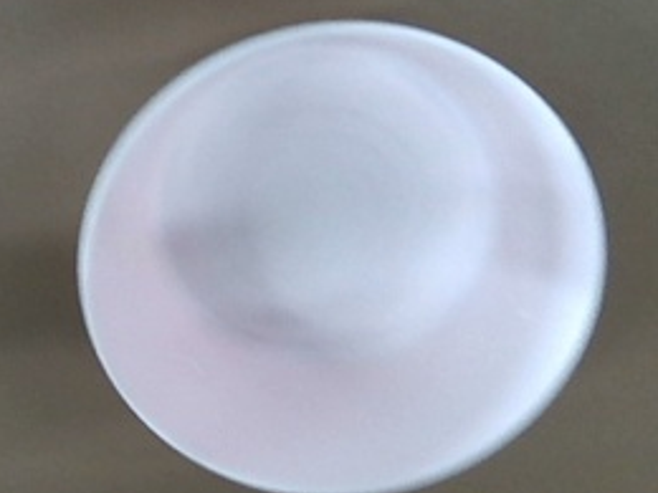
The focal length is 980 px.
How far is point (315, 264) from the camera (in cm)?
27.7
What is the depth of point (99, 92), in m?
0.26
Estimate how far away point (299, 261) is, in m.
0.28
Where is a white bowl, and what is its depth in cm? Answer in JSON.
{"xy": [342, 256], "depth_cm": 27.6}
